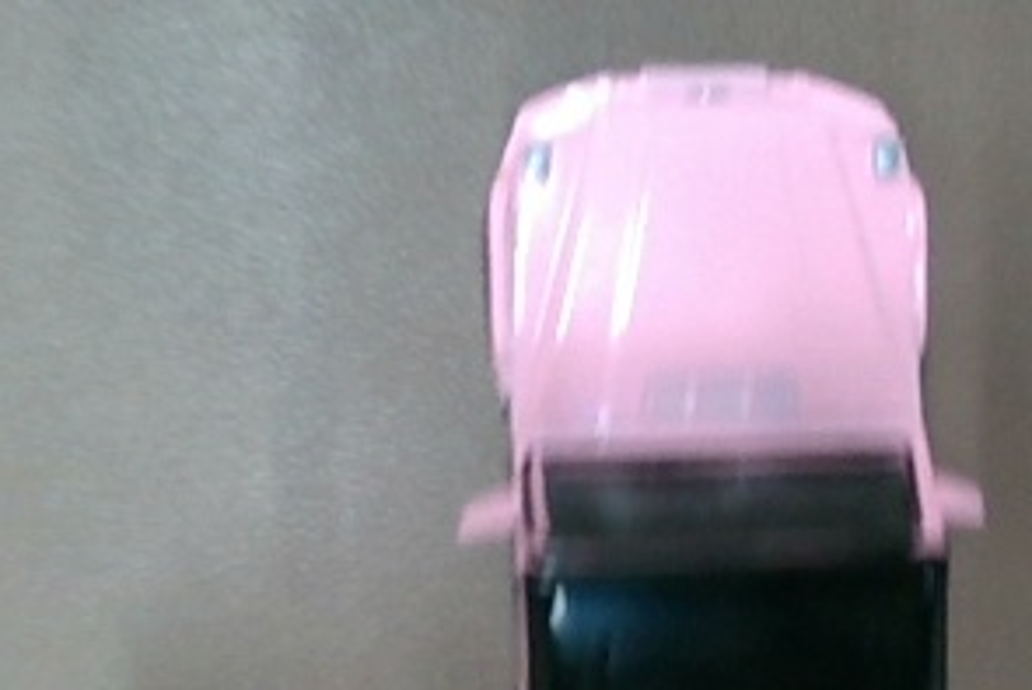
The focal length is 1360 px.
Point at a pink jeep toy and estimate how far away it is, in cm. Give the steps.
Location: (722, 513)
Opposite edges: (525, 652), (942, 607)
Span in pixels = √((942 − 525)² + (652 − 607)²) = 419 px
Actual span ≈ 3.9 cm
Distance = focal length × actual span / span in pixels = 1360 × 3.9 / 419 = 12.7 cm
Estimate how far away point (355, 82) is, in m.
0.172
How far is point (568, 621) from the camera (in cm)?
12.2
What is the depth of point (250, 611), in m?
0.177
